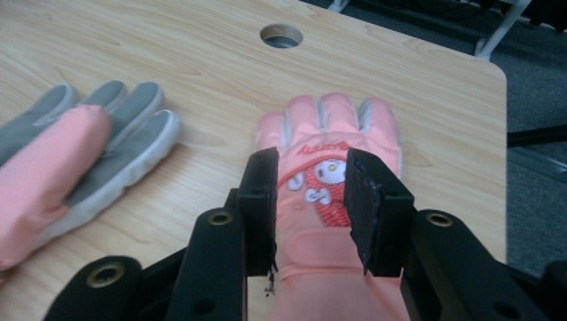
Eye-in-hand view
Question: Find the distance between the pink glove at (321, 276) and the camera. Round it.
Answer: The pink glove at (321, 276) sits about 14 cm away.

